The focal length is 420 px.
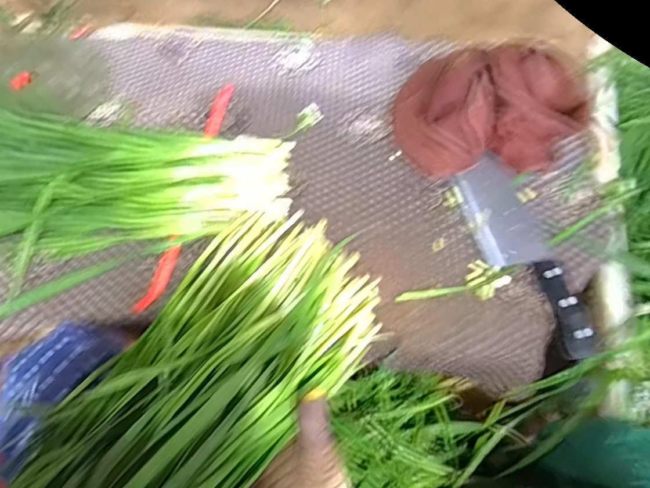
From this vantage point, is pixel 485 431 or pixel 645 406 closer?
pixel 645 406

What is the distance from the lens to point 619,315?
0.426 meters

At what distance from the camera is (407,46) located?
59.7 centimetres

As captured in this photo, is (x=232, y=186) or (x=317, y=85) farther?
(x=317, y=85)

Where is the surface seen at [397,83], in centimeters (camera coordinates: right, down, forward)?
(9.7, -21.5, 56.4)

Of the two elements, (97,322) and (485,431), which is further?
(485,431)

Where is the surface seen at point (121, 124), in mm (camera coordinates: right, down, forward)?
(-258, -151, 531)

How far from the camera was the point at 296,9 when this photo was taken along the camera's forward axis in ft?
3.989

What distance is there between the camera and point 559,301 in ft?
1.327

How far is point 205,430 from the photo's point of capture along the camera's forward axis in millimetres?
307

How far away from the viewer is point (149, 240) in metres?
0.445

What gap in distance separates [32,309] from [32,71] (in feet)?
1.164

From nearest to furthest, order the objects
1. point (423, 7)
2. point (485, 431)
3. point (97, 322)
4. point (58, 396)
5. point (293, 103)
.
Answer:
point (58, 396) < point (97, 322) < point (485, 431) < point (293, 103) < point (423, 7)

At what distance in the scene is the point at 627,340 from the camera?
1.318 ft

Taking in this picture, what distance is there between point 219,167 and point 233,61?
21.1 centimetres

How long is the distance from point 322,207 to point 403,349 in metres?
0.175

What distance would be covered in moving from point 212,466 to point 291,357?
0.315ft

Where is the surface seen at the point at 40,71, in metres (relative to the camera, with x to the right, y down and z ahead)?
(-0.390, -0.236, 0.576)

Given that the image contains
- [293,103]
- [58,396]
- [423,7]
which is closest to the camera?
[58,396]

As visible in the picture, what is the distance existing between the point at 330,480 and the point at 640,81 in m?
0.679

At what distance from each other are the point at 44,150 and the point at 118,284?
0.189m

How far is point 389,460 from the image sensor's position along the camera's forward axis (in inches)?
17.52

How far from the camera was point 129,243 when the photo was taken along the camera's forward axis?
0.445 metres
